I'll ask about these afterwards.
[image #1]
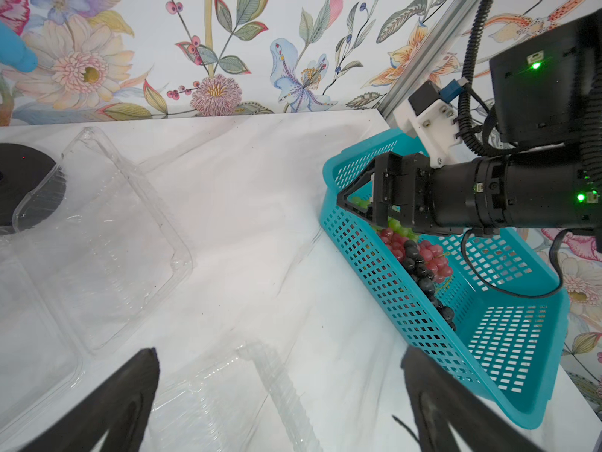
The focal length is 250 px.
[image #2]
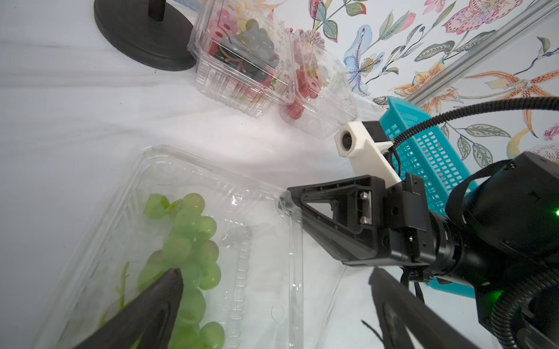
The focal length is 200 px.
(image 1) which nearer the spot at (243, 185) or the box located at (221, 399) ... box located at (221, 399)
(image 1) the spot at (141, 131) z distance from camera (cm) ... 36.8
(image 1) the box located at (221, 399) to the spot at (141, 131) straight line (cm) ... 36.1
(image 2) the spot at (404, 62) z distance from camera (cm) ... 54.3
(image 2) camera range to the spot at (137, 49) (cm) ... 21.2
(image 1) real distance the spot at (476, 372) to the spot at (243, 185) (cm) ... 36.1
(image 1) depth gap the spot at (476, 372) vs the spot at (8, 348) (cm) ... 6.7
